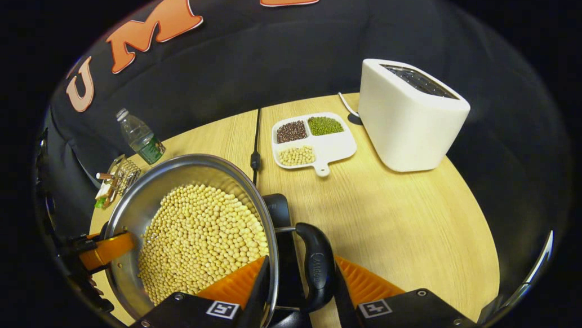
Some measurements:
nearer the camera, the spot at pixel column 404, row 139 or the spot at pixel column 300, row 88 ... the spot at pixel column 404, row 139
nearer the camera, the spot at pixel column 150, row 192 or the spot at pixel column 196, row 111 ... the spot at pixel column 150, row 192
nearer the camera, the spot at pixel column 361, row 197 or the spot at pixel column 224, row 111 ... the spot at pixel column 361, row 197
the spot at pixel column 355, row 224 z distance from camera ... 24.1 centimetres
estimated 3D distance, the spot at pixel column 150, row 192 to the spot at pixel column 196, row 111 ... 46.8 centimetres
